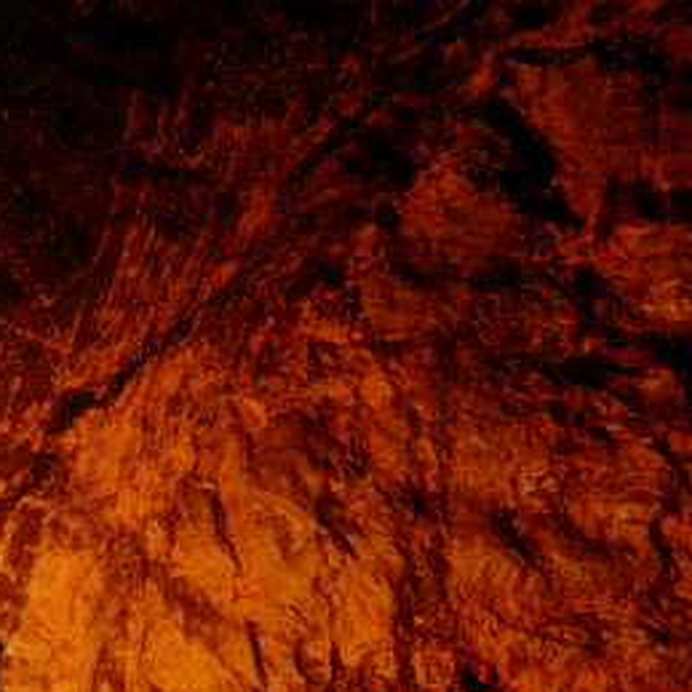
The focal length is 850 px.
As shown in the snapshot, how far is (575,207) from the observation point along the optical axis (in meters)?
1.48

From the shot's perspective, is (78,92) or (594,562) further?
(78,92)

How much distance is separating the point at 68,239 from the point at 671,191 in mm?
1752

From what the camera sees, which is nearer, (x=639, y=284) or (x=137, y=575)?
(x=639, y=284)

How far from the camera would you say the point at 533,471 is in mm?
1377

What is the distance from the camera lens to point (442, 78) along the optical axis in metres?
1.84

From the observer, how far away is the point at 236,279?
6.50 ft

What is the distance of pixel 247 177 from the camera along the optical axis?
2.21m

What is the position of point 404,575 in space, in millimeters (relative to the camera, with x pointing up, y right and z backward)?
(-385, 91, -1425)

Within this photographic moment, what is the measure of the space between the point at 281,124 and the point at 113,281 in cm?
62

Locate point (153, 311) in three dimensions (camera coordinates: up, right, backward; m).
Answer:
(0.08, -0.51, -2.21)

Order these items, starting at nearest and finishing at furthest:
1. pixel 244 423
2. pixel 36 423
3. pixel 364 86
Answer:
1. pixel 244 423
2. pixel 364 86
3. pixel 36 423

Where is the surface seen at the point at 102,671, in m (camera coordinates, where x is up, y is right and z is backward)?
(-0.70, -0.52, -1.70)

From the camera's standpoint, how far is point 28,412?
7.83 ft

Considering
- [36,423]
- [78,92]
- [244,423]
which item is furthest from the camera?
[78,92]

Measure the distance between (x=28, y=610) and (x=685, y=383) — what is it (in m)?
1.68

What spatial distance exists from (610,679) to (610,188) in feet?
2.38

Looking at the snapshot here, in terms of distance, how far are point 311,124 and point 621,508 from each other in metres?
1.20

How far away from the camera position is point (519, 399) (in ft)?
4.66

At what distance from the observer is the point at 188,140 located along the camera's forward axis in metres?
2.41

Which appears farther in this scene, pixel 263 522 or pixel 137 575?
pixel 137 575

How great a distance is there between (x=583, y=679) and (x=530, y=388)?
44cm

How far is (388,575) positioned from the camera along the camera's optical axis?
1.43 m
